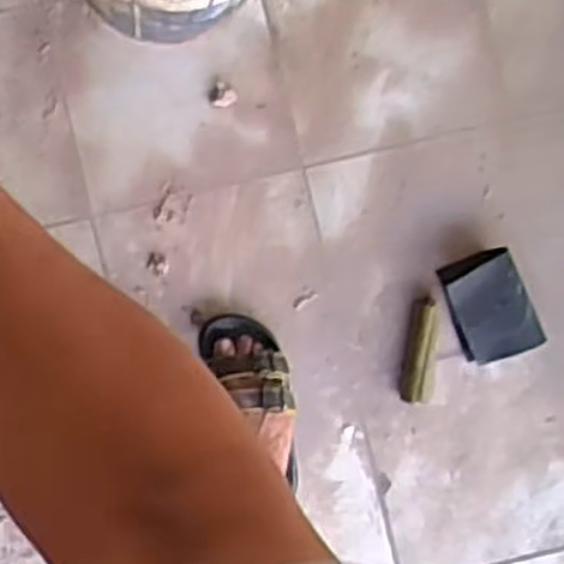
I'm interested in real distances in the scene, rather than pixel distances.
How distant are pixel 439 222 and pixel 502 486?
14.33 inches

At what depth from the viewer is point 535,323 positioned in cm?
129.9

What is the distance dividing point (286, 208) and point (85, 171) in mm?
273

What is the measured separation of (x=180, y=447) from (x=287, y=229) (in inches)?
38.52

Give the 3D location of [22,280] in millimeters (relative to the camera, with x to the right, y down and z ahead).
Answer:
(-93, -1, 329)

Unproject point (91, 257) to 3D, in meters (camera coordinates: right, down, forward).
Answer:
(-0.251, -0.032, 1.224)

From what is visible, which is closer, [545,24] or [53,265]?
[53,265]

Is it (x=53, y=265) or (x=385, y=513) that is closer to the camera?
(x=53, y=265)

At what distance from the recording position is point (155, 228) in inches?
49.29

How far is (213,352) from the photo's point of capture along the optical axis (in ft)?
4.08

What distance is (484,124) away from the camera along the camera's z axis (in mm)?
1313

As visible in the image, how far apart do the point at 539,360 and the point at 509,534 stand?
0.24 m

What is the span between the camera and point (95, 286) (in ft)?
1.10

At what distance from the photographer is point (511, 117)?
1.32m

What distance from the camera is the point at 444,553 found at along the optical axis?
1.31 m

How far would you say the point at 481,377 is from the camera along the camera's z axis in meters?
1.30

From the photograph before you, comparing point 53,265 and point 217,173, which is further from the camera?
point 217,173

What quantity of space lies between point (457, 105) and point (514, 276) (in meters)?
0.24

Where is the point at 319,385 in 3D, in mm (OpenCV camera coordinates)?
(49, 139, 1284)

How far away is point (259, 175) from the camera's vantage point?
128.0 centimetres

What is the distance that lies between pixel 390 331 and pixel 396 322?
1.5 cm
